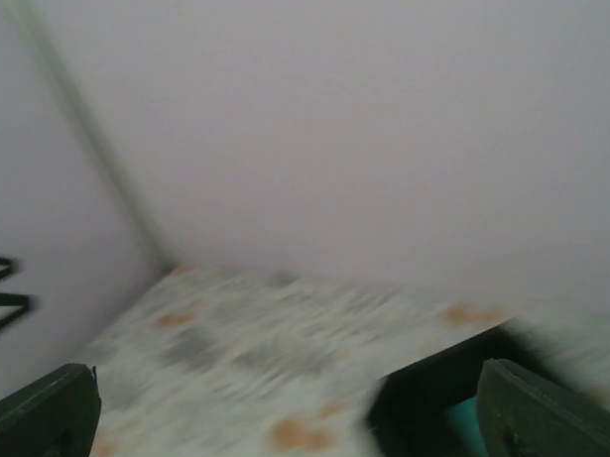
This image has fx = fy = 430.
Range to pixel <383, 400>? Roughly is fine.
Around 42cm.
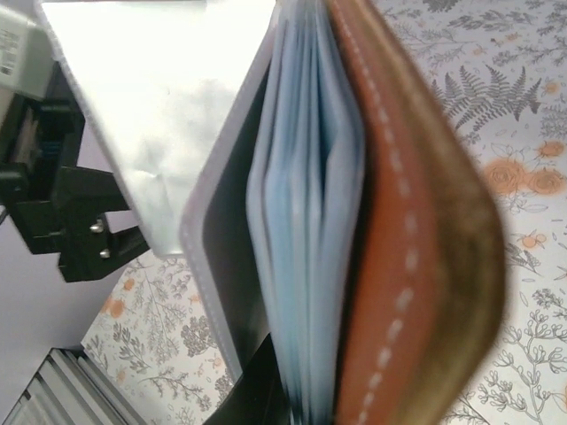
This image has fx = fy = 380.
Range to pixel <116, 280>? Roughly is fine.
Around 67cm.
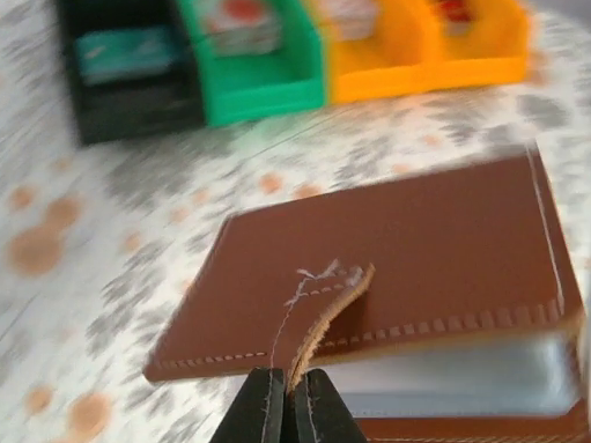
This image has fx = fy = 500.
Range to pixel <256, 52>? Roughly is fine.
Around 56cm.
